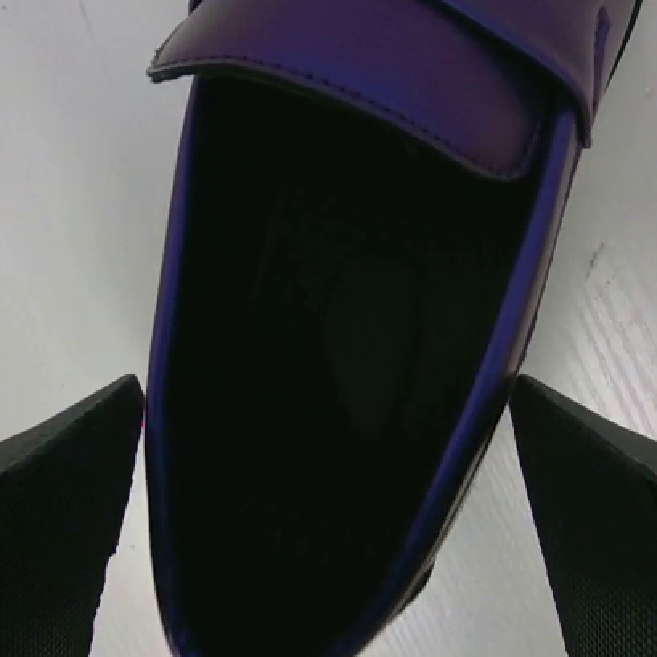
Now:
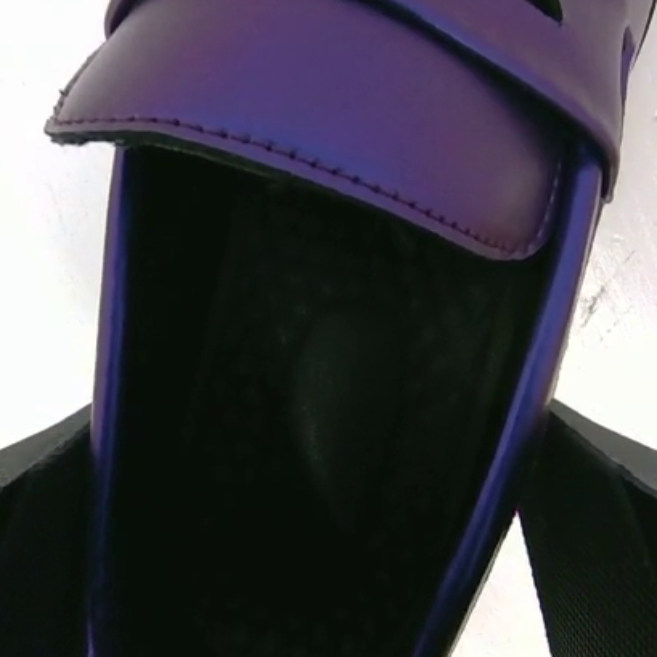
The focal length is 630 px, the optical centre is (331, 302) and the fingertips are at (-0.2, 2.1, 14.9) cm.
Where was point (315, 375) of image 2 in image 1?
[347, 306]
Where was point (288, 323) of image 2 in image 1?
[325, 262]
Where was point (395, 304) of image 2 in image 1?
[415, 245]
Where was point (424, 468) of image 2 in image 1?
[437, 382]
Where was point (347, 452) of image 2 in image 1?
[373, 371]
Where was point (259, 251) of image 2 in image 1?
[303, 202]
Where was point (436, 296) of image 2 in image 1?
[450, 241]
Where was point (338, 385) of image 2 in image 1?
[366, 315]
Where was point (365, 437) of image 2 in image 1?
[388, 358]
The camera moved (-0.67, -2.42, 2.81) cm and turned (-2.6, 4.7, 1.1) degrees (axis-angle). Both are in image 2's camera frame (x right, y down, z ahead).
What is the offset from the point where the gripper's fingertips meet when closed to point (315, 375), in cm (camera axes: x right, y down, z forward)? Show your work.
In image 1: (347, 306)
Lens distortion: small
With the camera's turn undone = (347, 306) rotated by (2.6, -4.7, -1.1) degrees = (295, 278)
Shift in y = 278 - 375 = -97 px
Pixels from centre = 278 - 302 = -24 px
Depth = (focal length * move down - pixels from centre * move ahead) / shift = (630 * (-2.42) - (-24) * 2.81) / (-97) = (-1524.6 - (-67.44)) / (-97) = -1457.16 / (-97) = 15.0 cm
Right of the camera = (x - centre x) * depth / focal length = (315 - 331) * 15.0 / 630 = -0.4 cm
Down from the camera = (y - centre y) * depth / focal length = (375 - 302) * 15.0 / 630 = 1.7 cm
Offset = (right, down, depth) - fingertips = (-0.4, 1.7, 15.0) - (-0.2, 2.1, 14.9) = (-0.2, -0.4, 0.1) cm
Would the fingertips close on that exact spot? yes
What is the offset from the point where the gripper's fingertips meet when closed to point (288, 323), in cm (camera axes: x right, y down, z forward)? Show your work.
In image 1: (325, 262)
Lens distortion: small
With the camera's turn undone = (325, 262) rotated by (2.6, -4.7, -1.1) degrees = (272, 234)
Shift in y = 234 - 323 = -89 px
Pixels from centre = 234 - 302 = -68 px
Depth = (focal length * move down - pixels from centre * move ahead) / shift = (630 * (-2.42) - (-68) * 2.81) / (-89) = (-1524.6 - (-191.08)) / (-89) = -1333.52 / (-89) = 15.0 cm
Right of the camera = (x - centre x) * depth / focal length = (288 - 331) * 15.0 / 630 = -1.0 cm
Down from the camera = (y - centre y) * depth / focal length = (323 - 302) * 15.0 / 630 = 0.5 cm
Offset = (right, down, depth) - fingertips = (-1.0, 0.5, 15.0) - (-0.2, 2.1, 14.9) = (-0.8, -1.6, 0.1) cm
Would the fingertips close on that exact spot? maybe
